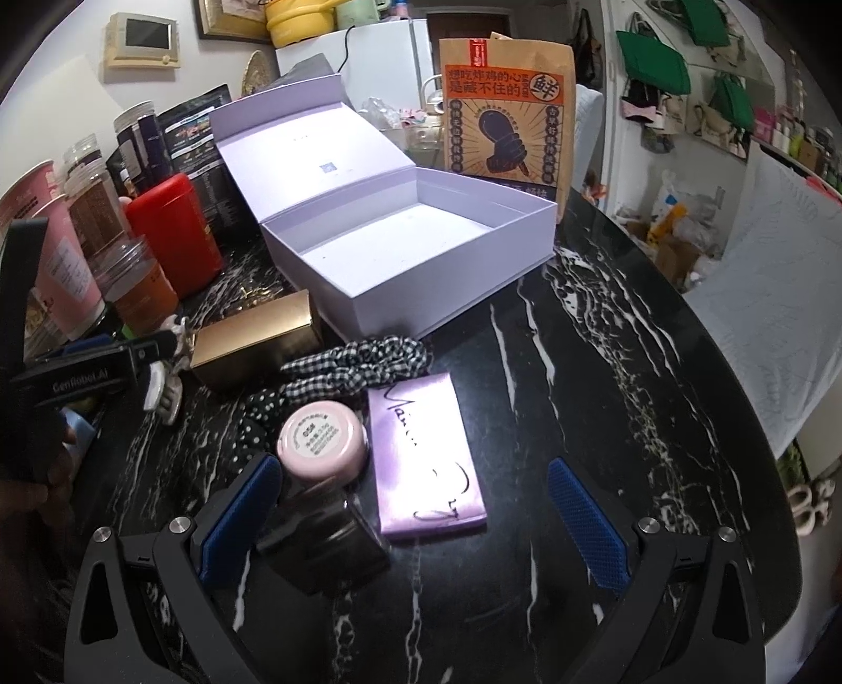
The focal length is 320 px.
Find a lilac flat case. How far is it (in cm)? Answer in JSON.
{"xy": [423, 458], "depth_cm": 15.5}
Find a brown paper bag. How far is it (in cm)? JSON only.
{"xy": [500, 110], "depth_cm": 27.6}
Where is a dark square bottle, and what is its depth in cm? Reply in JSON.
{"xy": [327, 542], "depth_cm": 11.0}
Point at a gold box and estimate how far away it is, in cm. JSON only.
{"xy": [258, 342], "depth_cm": 20.0}
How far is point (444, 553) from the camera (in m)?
0.134
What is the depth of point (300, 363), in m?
0.201
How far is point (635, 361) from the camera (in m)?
0.195
